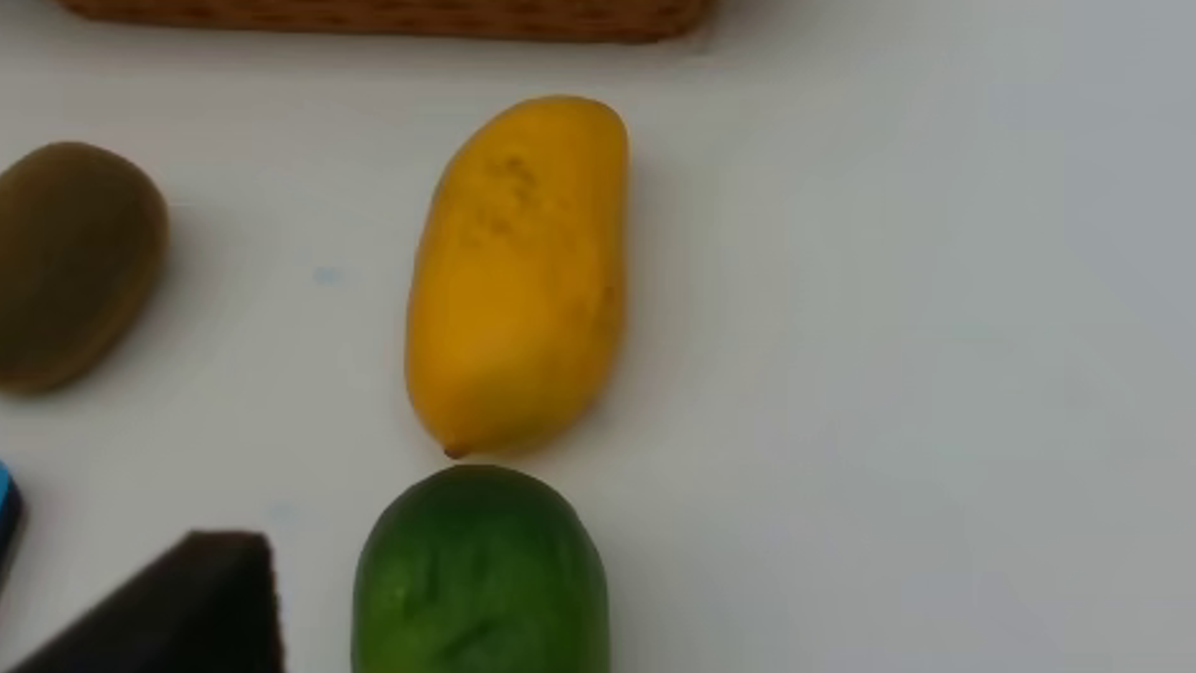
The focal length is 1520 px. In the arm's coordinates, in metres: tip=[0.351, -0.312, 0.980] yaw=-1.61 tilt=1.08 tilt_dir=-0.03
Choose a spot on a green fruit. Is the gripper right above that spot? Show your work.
Green fruit: at (481, 600)
Going straight down, the gripper lands: below the picture
Offset right in the picture ≈ -0.063 m
Offset up in the picture ≈ 0.094 m
Picture right, in the arm's axes = (cos(yaw), sin(yaw)) = (cos(-1.61), sin(-1.61)) = (-0.039, -0.999)
Picture up, in the arm's axes = (-sin(yaw), cos(yaw)) = (0.999, -0.039)
Move = offset right × picture right + offset up × picture up = -0.063 × (-0.039, -0.999) + 0.094 × (0.999, -0.039) = (0.096, 0.059) m
Target = tip + move = (0.351, -0.312) + (0.096, 0.059) = (0.447, -0.253) m
Distance to move = √(0.096² + 0.059²) = 0.113 m
Lined up (within 0.02 m)? 0.113 ≥ 0.02, so no
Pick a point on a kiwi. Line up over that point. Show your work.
Kiwi: at (46, 267)
Going straight down, the gripper lands: below the picture
Offset right in the picture ≈ -0.199 m
Offset up in the picture ≈ 0.209 m
Picture right, in the arm's axes = (cos(yaw), sin(yaw)) = (cos(-1.61), sin(-1.61)) = (-0.039, -0.999)
Picture up, in the arm's axes = (-sin(yaw), cos(yaw)) = (0.999, -0.039)
Move = offset right × picture right + offset up × picture up = -0.199 × (-0.039, -0.999) + 0.209 × (0.999, -0.039) = (0.217, 0.191) m
Target = tip + move = (0.351, -0.312) + (0.217, 0.191) = (0.568, -0.121) m
Distance to move = √(0.217² + 0.191²) = 0.289 m
Lined up before the move (within 0.02 m)? 0.289 ≥ 0.02, so no
